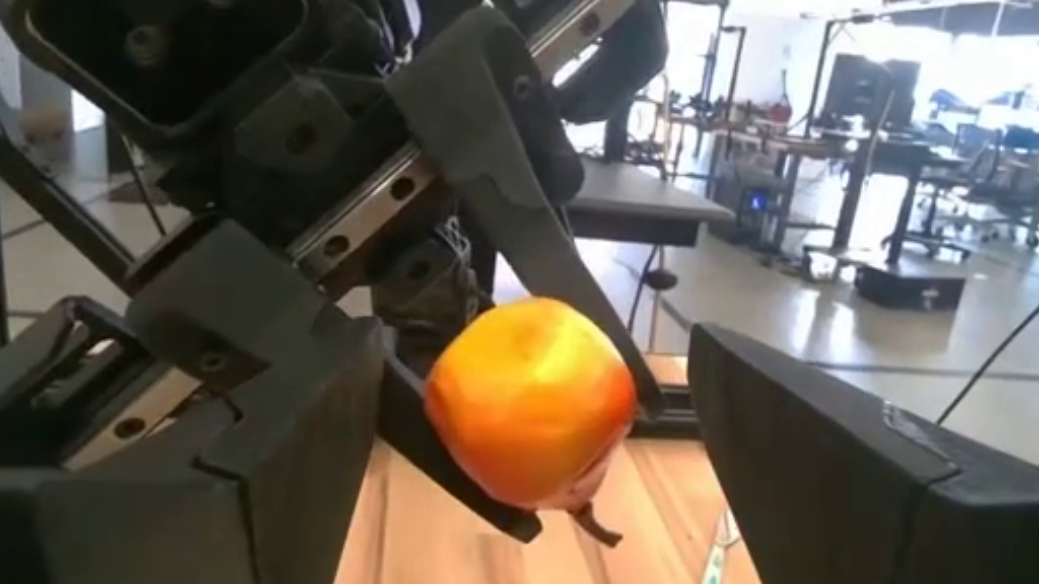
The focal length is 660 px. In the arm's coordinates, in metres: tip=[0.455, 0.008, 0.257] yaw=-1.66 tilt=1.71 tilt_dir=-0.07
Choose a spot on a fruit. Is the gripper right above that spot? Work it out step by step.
Fruit: at (530, 400)
Where the gripper would land: (551, 342)
Gap right in the image ≈ -0.004 m
Gap up in the image ≈ -0.017 m
Image right, in the arm's axes = (cos(yaw), sin(yaw)) = (cos(-1.66), sin(-1.66)) = (-0.089, -0.996)
Image up, in the arm's axes = (-sin(yaw), cos(yaw)) = (0.996, -0.089)
Move = gap right × image right + gap up × image up = -0.004 × (-0.089, -0.996) + (-0.017) × (0.996, -0.089) = (-0.017, 0.005) m
New position = tip + move = (0.455, 0.008) + (-0.017, 0.005) = (0.438, 0.013) m
Distance to move = √((-0.017)² + 0.005²) = 0.018 m
Lined up (within 0.02 m)? 0.018 < 0.02, so yes
